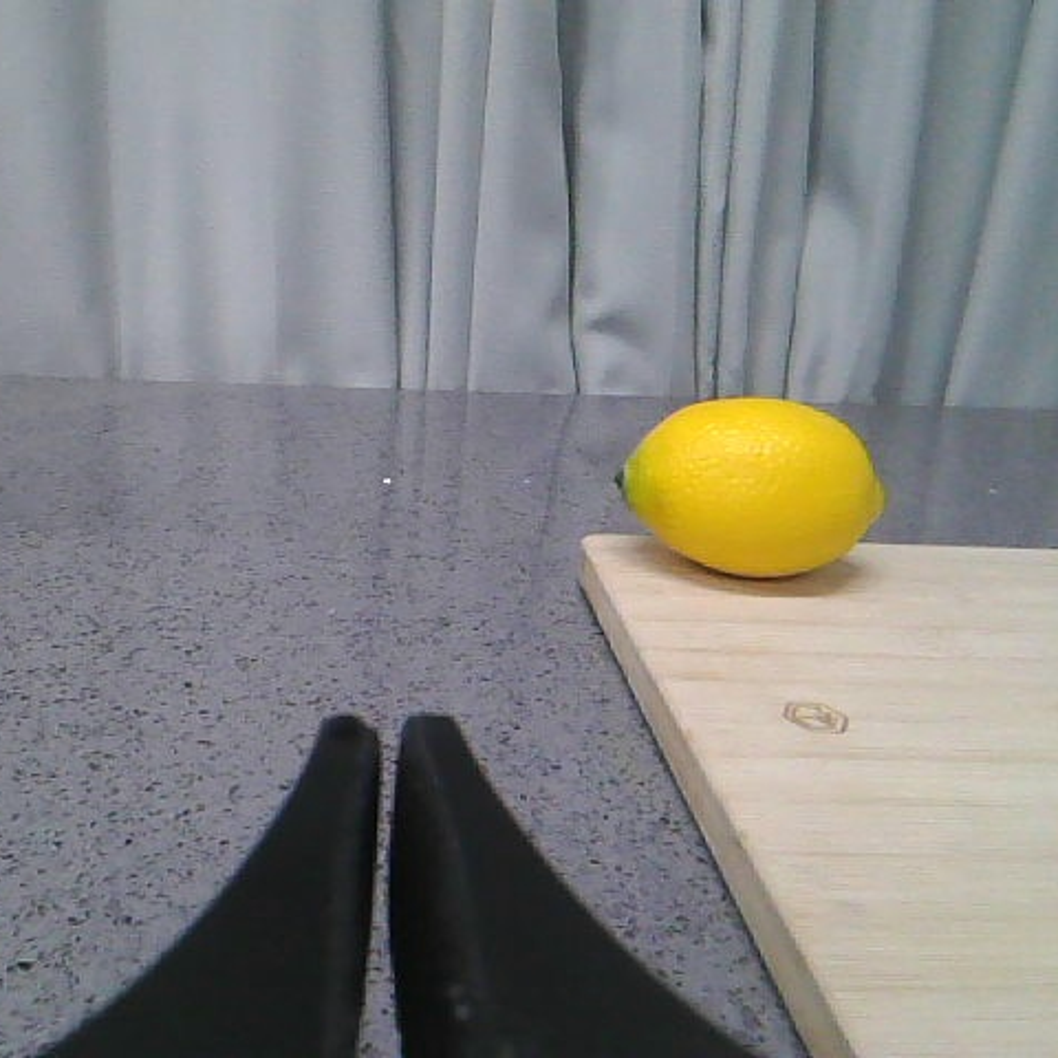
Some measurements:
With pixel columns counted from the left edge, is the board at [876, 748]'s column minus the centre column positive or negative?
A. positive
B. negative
A
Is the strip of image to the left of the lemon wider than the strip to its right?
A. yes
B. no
A
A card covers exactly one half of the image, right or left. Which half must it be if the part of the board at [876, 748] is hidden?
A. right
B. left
A
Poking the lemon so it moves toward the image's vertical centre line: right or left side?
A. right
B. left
A
